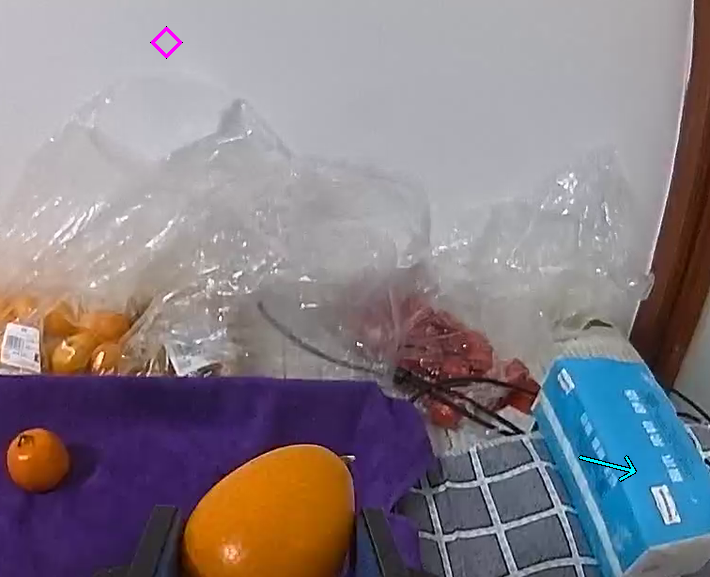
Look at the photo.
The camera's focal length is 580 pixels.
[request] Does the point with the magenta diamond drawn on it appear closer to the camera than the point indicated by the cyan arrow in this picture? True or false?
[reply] False
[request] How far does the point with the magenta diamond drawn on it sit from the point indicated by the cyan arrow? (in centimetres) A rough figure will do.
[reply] 47
